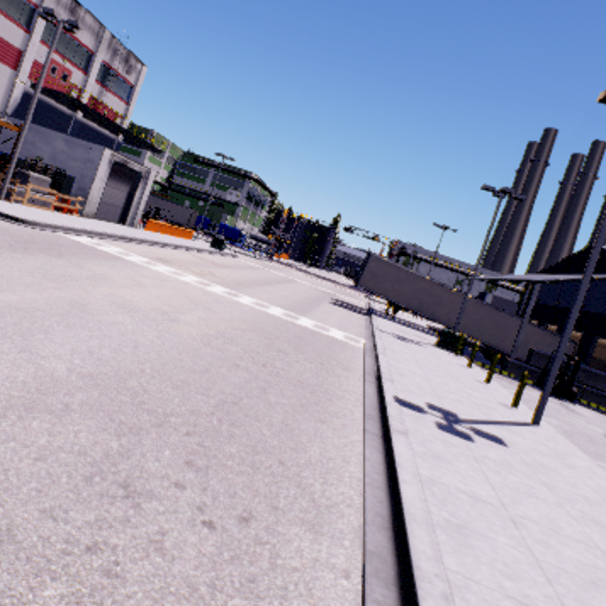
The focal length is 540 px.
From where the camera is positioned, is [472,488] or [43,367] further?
[472,488]

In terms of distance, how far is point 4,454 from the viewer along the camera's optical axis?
5.13 meters

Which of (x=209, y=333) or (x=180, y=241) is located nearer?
(x=209, y=333)

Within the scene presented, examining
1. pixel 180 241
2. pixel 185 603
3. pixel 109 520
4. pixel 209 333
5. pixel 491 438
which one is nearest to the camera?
pixel 185 603

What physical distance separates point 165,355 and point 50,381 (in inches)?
135

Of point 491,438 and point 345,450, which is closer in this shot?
point 345,450

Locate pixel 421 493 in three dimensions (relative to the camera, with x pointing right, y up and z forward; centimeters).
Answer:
(150, -244, 768)

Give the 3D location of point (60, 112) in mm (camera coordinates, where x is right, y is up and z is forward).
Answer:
(-19448, 15211, 40159)

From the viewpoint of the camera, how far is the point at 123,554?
4.49m

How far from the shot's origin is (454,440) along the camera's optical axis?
1139 cm

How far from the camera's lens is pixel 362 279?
1649 inches

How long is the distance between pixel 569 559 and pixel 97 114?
4179 cm

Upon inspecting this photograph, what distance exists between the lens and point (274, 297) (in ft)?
97.1

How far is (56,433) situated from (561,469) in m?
10.5

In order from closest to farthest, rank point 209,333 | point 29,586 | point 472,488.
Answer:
point 29,586, point 472,488, point 209,333

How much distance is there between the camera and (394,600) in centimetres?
536

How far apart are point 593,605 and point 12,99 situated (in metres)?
40.1

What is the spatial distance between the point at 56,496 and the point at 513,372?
101 feet

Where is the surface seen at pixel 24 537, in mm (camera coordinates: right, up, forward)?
(-2153, -1777, 4194)

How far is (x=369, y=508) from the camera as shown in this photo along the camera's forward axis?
7.11 meters

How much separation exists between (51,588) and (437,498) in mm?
5299

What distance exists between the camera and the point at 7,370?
6.99m

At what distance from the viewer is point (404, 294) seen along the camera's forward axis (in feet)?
137
